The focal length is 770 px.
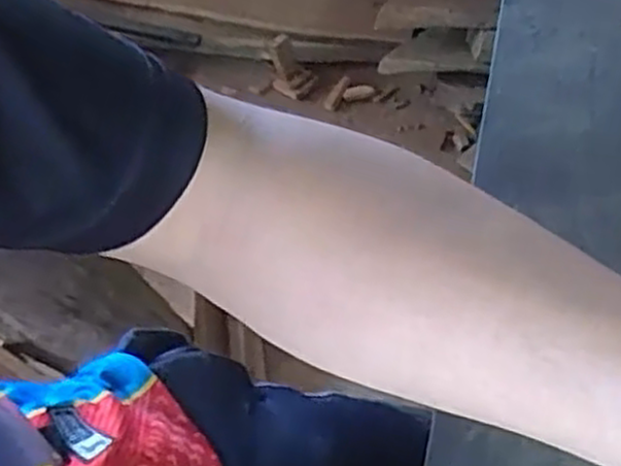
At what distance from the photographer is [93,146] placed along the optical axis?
0.854 ft

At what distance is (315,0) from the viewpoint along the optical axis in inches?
67.20

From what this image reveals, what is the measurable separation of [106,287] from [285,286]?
803mm

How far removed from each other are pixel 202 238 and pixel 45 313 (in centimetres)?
78.6

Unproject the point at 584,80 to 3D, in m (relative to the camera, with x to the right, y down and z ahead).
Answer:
(0.194, -0.108, 0.518)

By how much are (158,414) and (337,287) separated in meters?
0.253

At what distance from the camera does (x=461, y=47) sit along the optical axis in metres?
1.440

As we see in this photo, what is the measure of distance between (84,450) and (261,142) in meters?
0.222

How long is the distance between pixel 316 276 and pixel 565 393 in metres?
0.092

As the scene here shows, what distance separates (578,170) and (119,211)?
1.089 feet

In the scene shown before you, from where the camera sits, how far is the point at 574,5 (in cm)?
58.0

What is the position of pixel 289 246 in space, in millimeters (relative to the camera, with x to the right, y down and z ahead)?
(-6, 5, 268)

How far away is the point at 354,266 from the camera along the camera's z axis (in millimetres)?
257

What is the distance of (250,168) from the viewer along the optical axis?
0.904 feet

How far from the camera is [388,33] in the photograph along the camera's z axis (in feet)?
4.988

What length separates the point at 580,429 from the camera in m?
0.228

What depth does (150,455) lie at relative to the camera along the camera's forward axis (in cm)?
44.1

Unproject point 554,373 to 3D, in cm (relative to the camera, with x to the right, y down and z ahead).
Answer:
(7.4, 4.3, 22.6)
